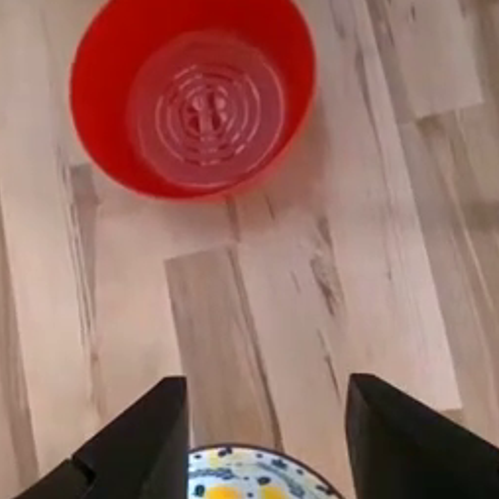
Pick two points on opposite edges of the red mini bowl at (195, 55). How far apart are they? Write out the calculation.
Physical size ≈ 11.9 cm
Edges: (71, 80), (313, 80)
Apparent size = 313 - 71 = 242 px
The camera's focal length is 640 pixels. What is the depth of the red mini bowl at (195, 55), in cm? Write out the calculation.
Depth = focal length * physical size / apparent size = 640 * 11.9 / 242 = 31.5 cm
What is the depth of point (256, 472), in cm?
29.0
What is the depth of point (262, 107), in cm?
33.8
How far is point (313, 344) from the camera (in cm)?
32.2
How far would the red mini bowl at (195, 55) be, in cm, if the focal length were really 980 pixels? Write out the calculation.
Depth = focal length * physical size / apparent size = 980 * 11.9 / 242 = 48.2 cm
